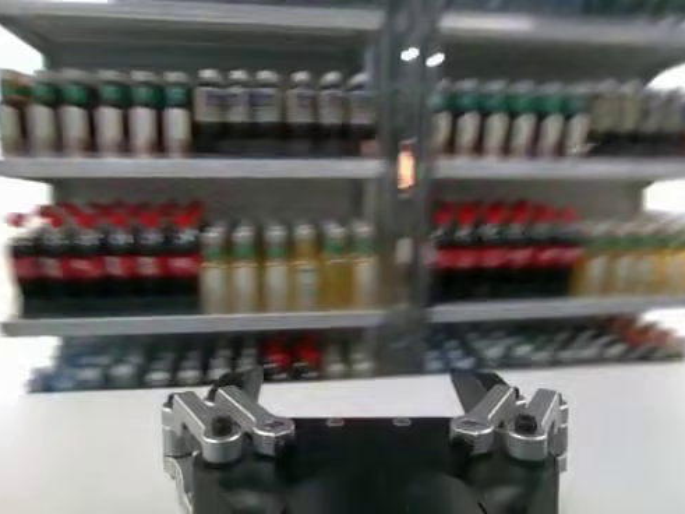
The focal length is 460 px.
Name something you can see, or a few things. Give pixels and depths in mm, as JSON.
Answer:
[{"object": "bottle shelves", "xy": [331, 168], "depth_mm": 1078}]

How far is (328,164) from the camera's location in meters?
1.073

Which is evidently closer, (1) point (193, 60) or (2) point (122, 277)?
(2) point (122, 277)

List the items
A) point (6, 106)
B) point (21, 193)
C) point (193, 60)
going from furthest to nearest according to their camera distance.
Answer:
1. point (21, 193)
2. point (193, 60)
3. point (6, 106)

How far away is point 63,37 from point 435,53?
940mm

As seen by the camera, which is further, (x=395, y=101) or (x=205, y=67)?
(x=205, y=67)

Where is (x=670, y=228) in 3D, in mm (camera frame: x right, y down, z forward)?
(887, -77, 1261)

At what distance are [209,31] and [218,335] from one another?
2.664 ft

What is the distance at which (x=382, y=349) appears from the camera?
1148 millimetres

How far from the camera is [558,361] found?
125.1 cm

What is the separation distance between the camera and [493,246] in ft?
3.884

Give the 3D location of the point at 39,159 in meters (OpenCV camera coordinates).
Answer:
(-0.661, -0.211, 0.983)

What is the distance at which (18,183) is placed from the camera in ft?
4.912

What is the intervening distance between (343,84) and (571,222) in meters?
0.683

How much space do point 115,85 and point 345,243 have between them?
2.103 ft

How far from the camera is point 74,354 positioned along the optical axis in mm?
1202

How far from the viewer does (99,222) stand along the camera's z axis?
1.058 metres

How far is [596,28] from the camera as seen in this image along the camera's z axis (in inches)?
46.11
